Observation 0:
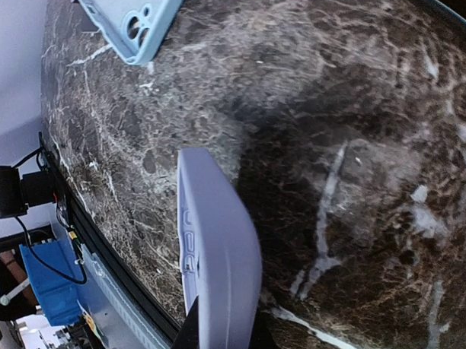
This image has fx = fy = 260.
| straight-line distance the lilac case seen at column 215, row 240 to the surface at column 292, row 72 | 68 mm |
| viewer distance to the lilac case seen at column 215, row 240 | 57 mm |
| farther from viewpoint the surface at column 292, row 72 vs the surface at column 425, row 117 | The surface at column 292, row 72 |
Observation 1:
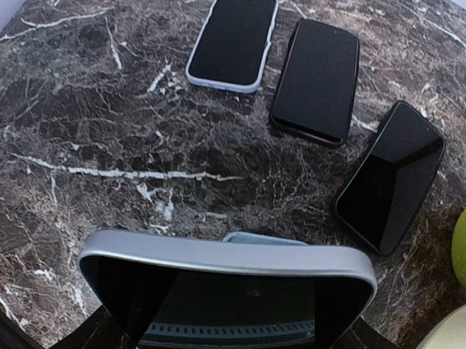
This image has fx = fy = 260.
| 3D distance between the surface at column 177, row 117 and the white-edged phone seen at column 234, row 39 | 104 mm |
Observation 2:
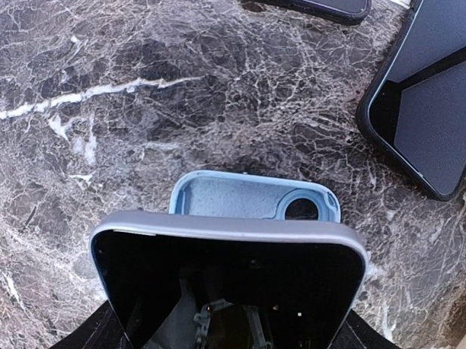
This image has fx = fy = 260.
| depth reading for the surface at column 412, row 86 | 107 mm |
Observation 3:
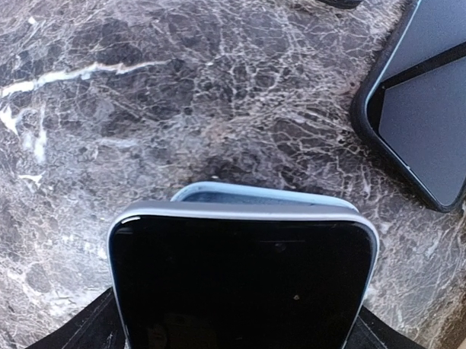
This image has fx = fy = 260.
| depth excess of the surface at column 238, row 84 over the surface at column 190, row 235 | 28 mm |
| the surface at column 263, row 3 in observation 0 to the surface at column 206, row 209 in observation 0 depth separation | 26 mm |
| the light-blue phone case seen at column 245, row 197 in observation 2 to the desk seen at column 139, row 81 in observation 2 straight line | 80 mm |
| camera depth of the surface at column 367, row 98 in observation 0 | 75 mm |
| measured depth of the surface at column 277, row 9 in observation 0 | 87 mm |
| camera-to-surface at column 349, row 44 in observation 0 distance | 74 mm |
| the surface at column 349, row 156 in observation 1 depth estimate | 224 mm |
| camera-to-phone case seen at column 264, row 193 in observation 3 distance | 99 mm |
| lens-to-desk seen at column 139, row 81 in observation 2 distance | 123 mm |
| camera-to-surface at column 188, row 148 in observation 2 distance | 122 mm |
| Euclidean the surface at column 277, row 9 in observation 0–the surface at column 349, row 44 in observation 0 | 33 mm |
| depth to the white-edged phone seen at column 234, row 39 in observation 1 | 250 mm |
